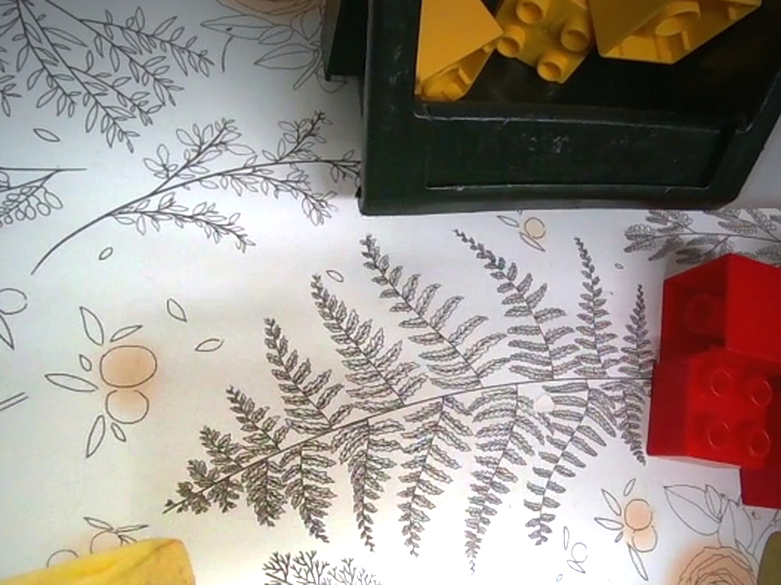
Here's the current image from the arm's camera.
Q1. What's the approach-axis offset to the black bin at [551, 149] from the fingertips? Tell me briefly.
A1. Estimated 3.6 in.

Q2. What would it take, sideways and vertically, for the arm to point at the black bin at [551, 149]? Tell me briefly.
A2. Adjust 0.8 in right and 2.1 in up.

